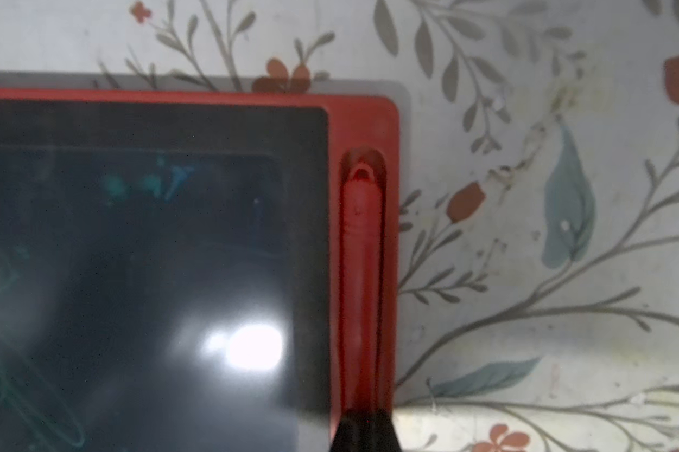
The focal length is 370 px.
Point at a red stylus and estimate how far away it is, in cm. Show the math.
Pixel: (362, 190)
Opposite edges: (359, 410), (362, 161)
Apparent size = √((362 − 359)² + (410 − 161)²) = 249 px
Physical size ≈ 5.8 cm
Depth = focal length × physical size ÷ apparent size = 370 × 5.8 ÷ 249 = 8.6 cm
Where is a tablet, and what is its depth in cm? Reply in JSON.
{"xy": [101, 239], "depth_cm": 8.6}
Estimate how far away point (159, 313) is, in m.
0.091
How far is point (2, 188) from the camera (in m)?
0.084
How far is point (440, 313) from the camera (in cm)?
9.3
